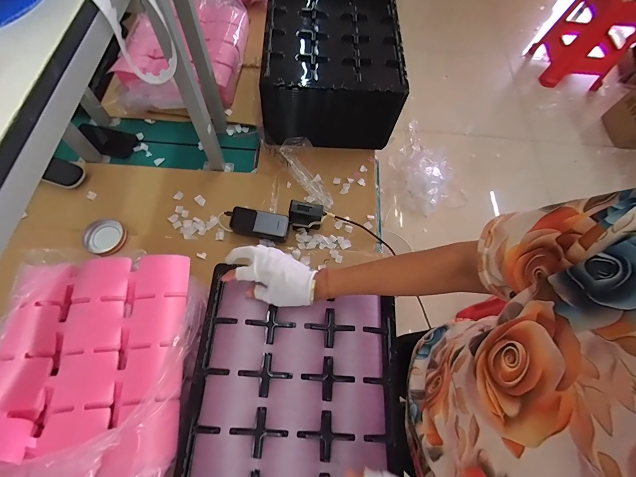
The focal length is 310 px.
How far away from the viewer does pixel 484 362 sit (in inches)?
11.82

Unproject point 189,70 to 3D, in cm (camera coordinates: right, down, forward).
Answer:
(-23.2, -30.4, 55.6)

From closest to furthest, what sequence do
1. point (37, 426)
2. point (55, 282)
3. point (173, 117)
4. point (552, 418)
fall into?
point (552, 418)
point (37, 426)
point (55, 282)
point (173, 117)

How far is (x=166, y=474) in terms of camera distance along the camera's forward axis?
472 millimetres

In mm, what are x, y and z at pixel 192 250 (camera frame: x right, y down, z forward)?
(-294, 27, 723)

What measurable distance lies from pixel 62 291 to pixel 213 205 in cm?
34.3

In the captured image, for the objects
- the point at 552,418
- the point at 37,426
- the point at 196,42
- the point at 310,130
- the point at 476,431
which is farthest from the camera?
the point at 310,130

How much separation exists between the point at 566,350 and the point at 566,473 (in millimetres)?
81

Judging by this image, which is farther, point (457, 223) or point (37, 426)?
point (457, 223)

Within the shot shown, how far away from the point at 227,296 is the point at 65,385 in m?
0.280

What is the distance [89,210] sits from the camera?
0.755m

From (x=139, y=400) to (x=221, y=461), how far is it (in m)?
0.159

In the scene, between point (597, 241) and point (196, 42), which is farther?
point (196, 42)

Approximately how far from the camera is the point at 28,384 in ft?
1.605

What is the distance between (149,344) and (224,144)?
1.857 feet

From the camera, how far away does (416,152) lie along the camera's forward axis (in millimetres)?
1866

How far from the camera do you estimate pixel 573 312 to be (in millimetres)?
236

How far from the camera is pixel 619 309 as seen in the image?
0.206 meters

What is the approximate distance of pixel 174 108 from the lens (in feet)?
2.824

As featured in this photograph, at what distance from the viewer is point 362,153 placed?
864 millimetres

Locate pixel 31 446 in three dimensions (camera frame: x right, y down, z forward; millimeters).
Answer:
(-417, 302, 450)

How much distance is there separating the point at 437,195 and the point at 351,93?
1177 mm

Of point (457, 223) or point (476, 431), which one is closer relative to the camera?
point (476, 431)
